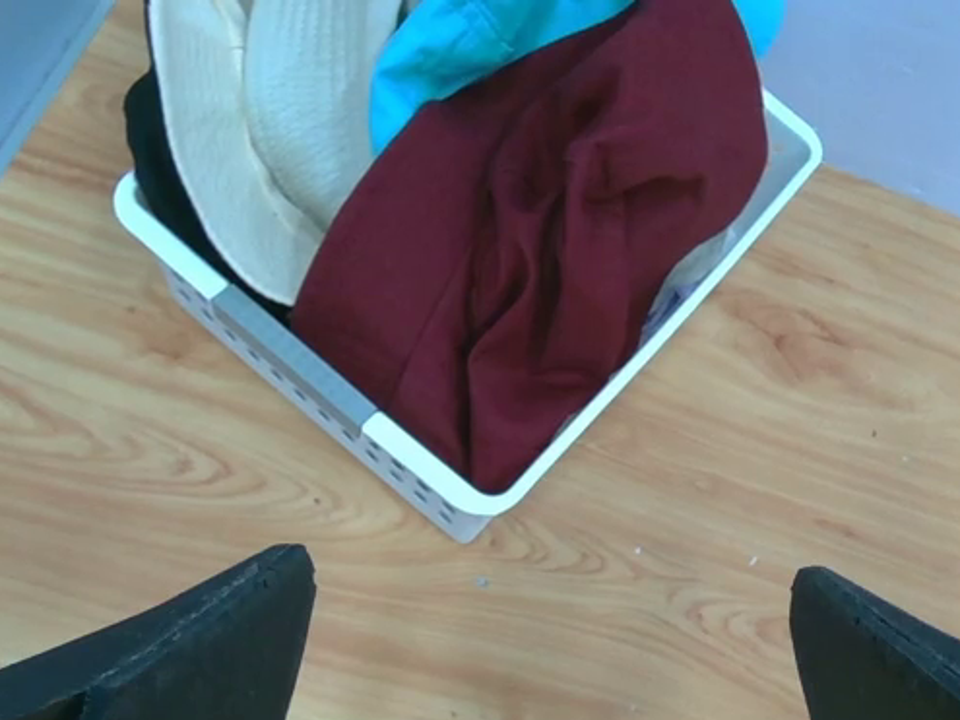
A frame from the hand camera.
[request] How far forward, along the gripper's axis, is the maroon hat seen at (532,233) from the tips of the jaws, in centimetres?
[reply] 19.6 centimetres
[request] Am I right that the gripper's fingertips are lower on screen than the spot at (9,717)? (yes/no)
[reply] no
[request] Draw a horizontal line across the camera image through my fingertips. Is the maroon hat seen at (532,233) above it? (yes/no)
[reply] yes
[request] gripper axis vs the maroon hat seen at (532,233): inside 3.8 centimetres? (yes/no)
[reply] no
